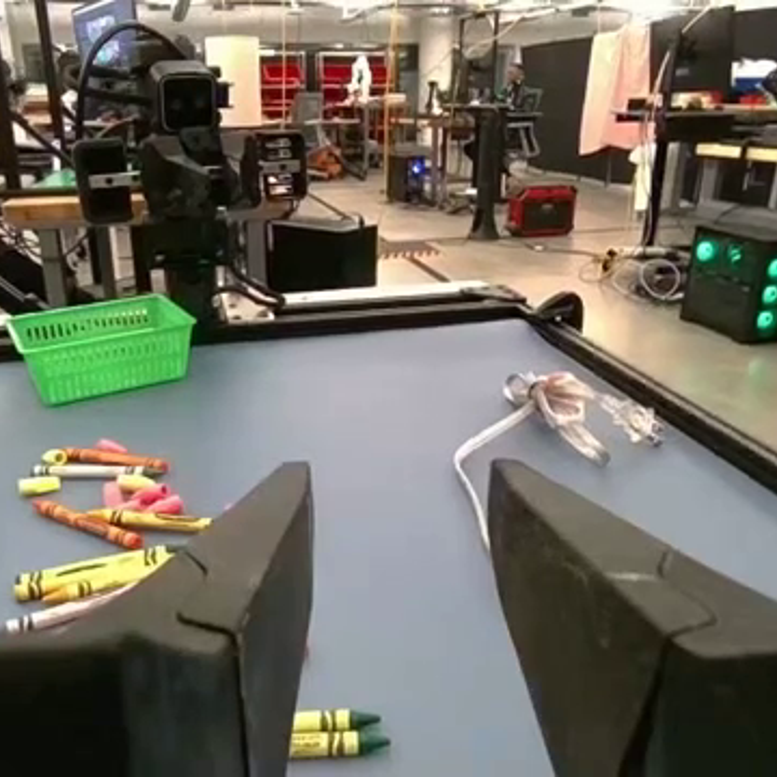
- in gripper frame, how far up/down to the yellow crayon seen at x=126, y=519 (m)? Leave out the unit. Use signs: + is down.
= 0.169
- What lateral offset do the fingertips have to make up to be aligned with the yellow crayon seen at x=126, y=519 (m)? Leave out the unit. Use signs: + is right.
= -0.138
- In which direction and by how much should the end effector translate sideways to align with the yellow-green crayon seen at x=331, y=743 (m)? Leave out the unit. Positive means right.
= -0.013
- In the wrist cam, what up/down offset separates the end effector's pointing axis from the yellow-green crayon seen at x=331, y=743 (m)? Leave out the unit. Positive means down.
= 0.174
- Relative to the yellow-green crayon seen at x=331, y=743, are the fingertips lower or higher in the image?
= higher
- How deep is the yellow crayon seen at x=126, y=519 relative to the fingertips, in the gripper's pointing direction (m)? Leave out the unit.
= 0.273
